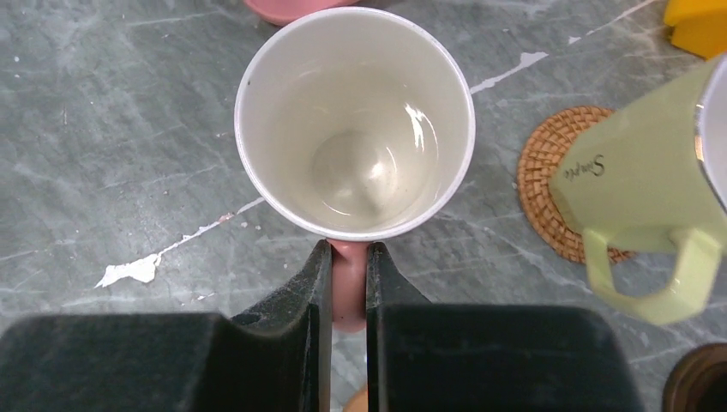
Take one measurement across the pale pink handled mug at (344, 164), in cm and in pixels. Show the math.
Physical size ≈ 7.5 cm
Endpoints: (273, 206), (468, 93)
Apparent size = √((468 − 273)² + (206 − 93)²) = 225 px
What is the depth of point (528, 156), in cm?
24.6
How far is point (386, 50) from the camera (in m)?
0.14
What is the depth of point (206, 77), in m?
0.24
